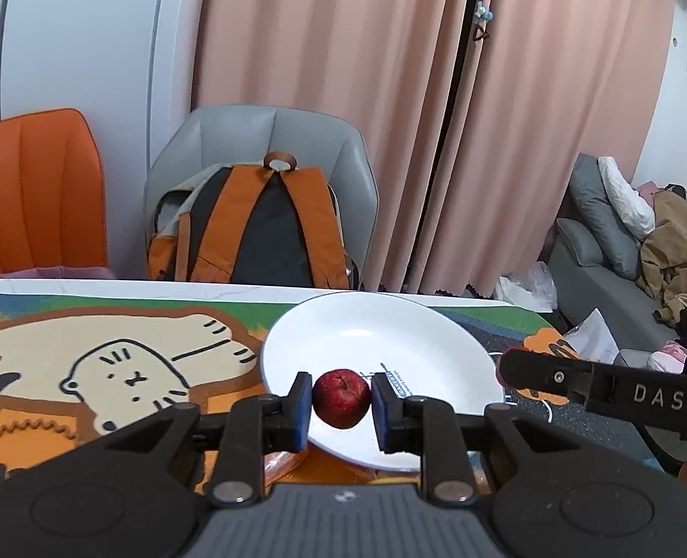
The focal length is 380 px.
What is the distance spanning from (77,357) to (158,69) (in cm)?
77.1

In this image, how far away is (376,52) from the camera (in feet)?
4.038

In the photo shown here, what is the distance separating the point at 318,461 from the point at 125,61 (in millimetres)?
955

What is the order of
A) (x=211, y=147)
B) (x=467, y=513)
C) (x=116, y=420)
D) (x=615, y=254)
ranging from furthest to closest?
(x=615, y=254) → (x=211, y=147) → (x=116, y=420) → (x=467, y=513)

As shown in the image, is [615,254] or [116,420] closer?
[116,420]

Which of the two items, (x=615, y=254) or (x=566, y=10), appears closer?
(x=566, y=10)

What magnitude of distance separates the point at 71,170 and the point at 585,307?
2.070 m

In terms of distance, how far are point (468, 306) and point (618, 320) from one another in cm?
139.5

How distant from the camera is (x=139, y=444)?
77 millimetres

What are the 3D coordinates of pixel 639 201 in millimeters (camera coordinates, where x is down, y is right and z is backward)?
(-437, 1599, -1537)

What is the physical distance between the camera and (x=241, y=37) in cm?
111.1

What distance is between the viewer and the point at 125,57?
0.689 metres

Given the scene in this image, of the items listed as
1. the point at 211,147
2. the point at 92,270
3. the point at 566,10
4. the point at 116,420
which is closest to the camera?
the point at 116,420

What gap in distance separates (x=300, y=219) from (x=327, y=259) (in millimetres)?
86

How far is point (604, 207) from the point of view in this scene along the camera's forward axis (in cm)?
164.7

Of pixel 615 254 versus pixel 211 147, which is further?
pixel 615 254

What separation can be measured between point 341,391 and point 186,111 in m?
1.255

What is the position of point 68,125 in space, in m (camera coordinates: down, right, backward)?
(-0.378, -0.663, -0.671)

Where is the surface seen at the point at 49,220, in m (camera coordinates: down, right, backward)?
(-0.150, -0.719, -0.706)

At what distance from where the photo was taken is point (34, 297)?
0.332 meters

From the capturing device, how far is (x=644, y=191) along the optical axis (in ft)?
5.526

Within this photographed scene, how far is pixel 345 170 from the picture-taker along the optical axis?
2.391 feet

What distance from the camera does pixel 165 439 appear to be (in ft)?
0.242
